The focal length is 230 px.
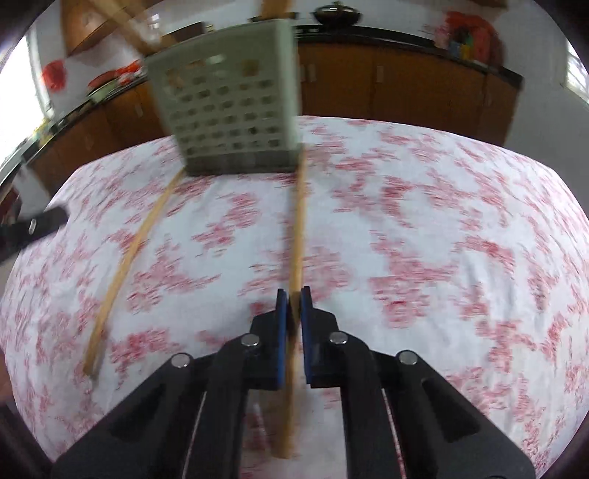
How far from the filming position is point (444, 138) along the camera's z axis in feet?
0.846

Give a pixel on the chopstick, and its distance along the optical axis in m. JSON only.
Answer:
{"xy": [299, 221], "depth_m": 0.165}

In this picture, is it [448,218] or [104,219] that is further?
[104,219]

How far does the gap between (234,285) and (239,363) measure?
76 mm

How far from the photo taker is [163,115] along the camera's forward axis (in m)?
0.166

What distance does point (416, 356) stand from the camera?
2.55 inches

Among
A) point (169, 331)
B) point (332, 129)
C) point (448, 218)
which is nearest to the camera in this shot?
point (169, 331)

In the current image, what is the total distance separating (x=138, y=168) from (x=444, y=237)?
374 mm

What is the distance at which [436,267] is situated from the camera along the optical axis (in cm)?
13.3

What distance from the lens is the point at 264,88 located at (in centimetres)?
14.6

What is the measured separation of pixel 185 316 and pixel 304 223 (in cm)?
10.6

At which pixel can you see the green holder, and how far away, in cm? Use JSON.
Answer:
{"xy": [228, 110], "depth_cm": 16.4}

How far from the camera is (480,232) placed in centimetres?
14.8

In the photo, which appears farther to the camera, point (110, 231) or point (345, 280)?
point (110, 231)

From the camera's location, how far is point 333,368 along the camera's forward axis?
0.227 feet

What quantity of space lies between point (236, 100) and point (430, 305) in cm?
20.6

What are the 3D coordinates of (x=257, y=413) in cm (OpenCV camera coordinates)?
(-1.8, 8.8, 8.9)

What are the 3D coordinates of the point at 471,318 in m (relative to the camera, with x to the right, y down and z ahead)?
(0.115, 0.051, 0.106)

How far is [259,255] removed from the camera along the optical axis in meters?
0.152
